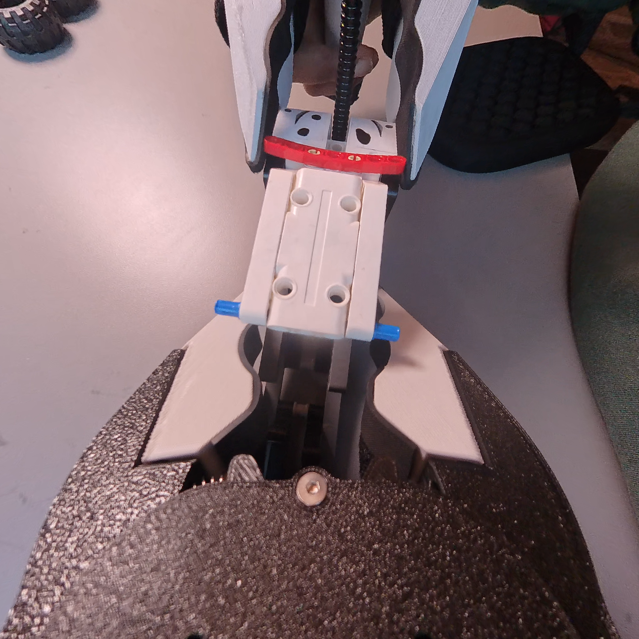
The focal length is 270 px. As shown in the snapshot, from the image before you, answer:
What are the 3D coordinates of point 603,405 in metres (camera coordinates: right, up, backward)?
(0.163, -0.049, -0.154)

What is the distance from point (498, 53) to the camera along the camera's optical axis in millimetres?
236

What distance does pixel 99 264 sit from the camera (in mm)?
172

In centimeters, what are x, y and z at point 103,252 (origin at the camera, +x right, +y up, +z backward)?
(-14.1, 4.4, -17.5)

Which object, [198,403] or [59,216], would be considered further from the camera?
[59,216]

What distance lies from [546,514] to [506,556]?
1.6 centimetres

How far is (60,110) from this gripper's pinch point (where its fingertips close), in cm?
26.4

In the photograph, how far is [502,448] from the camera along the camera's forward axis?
6.4 centimetres

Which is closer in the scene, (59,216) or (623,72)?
(59,216)

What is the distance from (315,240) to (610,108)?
0.32 m

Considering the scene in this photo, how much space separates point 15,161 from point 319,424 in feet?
0.93

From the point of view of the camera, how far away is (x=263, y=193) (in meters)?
0.20

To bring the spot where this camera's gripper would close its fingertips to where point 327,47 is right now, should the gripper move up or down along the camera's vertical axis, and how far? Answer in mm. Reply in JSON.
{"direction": "up", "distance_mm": 140}

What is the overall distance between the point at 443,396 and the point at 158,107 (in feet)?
0.97

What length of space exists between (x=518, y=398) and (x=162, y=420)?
0.596 feet

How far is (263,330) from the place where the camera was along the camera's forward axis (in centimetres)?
15.8

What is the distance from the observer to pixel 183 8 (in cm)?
26.9

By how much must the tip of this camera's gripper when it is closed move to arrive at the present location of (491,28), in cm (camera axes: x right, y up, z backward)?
(18.3, 29.4, -13.2)

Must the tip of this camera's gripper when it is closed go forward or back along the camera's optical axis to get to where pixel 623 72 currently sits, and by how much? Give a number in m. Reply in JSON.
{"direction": "forward", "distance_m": 1.251}

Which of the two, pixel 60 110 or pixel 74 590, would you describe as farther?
pixel 60 110

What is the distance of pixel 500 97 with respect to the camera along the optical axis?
0.709 feet

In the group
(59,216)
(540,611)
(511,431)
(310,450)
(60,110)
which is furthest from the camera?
(60,110)

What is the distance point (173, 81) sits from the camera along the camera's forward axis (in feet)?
0.76

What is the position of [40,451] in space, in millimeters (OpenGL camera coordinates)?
(-141, -67, -136)

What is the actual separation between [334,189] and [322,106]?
0.20 m

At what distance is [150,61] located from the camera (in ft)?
0.79

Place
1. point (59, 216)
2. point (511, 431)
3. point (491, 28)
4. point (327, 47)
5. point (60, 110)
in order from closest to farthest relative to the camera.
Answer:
point (511, 431) < point (327, 47) < point (59, 216) < point (60, 110) < point (491, 28)
